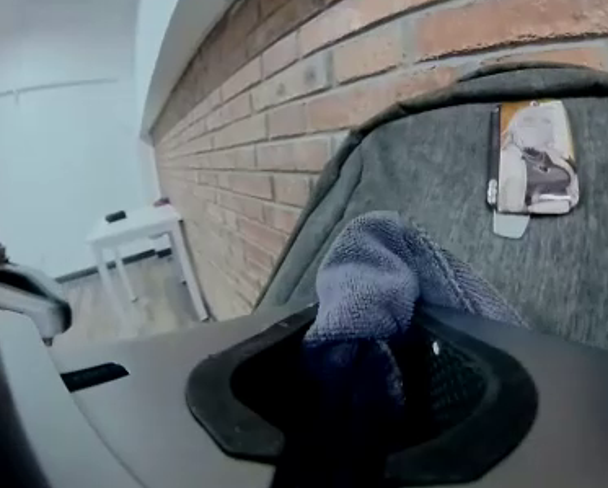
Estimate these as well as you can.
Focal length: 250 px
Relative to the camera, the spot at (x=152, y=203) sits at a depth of 281.1cm.
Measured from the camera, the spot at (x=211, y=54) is 58.0cm away.
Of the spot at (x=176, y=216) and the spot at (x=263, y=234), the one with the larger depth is the spot at (x=176, y=216).
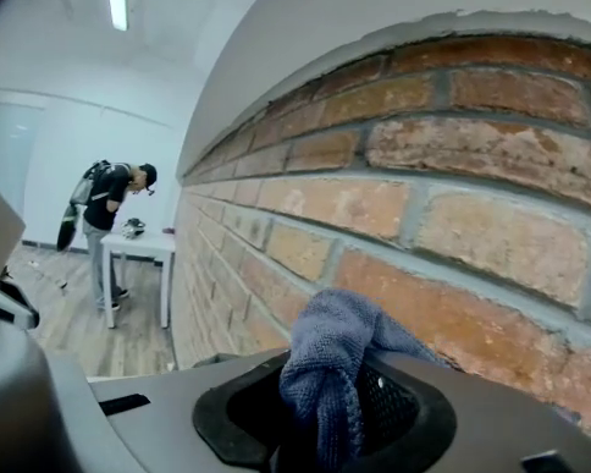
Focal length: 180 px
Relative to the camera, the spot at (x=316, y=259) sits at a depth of 17.4cm.
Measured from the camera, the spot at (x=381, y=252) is 12.4cm away.
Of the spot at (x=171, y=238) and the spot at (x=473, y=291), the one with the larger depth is the spot at (x=171, y=238).
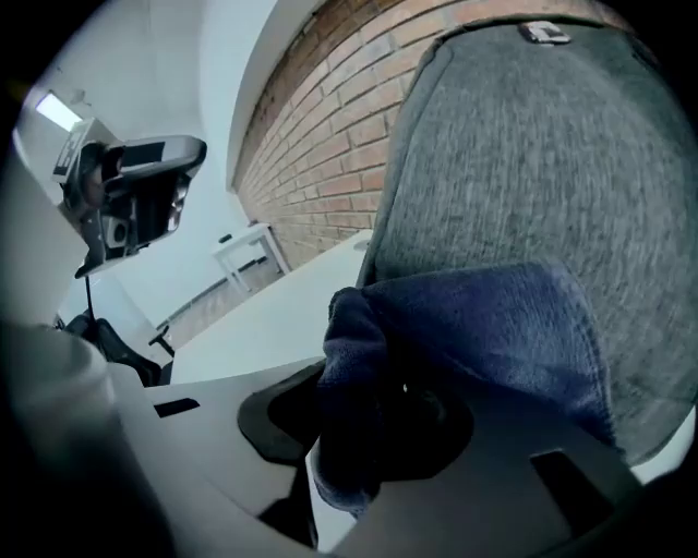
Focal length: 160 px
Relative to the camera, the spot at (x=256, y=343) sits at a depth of 21.9cm.
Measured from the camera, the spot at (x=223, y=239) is 144.6cm away.
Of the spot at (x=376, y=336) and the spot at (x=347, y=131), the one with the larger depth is the spot at (x=347, y=131).
